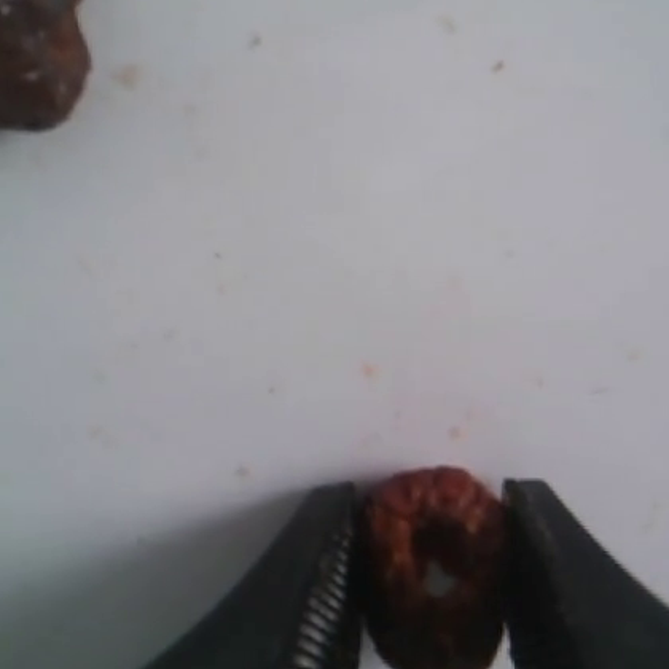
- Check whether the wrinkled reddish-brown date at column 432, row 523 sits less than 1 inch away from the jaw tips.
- yes
